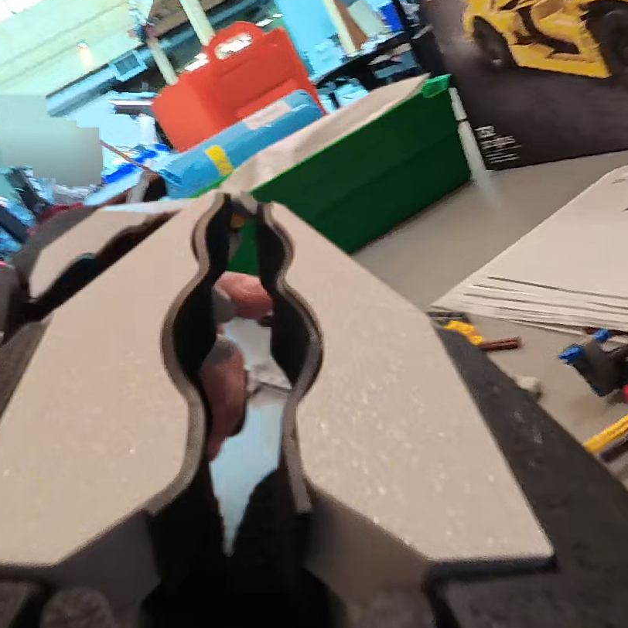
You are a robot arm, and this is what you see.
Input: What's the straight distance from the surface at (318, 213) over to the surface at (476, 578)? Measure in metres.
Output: 0.513 m
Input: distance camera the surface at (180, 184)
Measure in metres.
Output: 1.257 m
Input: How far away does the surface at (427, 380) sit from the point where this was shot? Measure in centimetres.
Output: 8.9 cm
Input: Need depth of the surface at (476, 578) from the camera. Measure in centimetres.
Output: 6.7 cm
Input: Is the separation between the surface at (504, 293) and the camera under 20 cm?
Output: Nope
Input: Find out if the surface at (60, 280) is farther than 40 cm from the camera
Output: Nope
